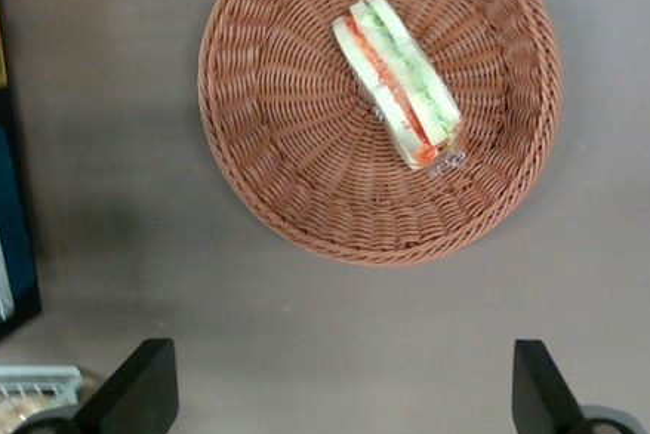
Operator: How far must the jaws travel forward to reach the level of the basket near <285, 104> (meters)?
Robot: 0.365 m
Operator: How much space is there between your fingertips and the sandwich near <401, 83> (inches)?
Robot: 11.0 in
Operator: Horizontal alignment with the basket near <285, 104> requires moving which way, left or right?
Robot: left
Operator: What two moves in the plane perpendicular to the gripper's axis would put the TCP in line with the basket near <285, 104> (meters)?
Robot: left 0.082 m, up 0.047 m
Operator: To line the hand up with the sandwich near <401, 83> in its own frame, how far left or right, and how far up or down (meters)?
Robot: right 0.021 m, up 0.068 m
